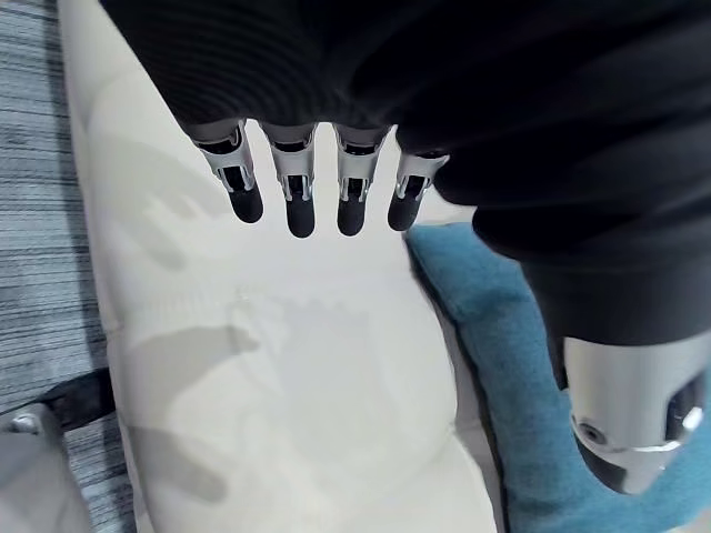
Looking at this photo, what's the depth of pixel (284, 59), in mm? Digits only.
65
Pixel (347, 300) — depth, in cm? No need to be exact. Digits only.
34
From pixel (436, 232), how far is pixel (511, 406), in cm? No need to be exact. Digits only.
21
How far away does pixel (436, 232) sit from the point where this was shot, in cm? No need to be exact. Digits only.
40
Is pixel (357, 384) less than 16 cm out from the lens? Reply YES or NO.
NO.
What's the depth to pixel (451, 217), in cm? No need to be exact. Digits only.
45
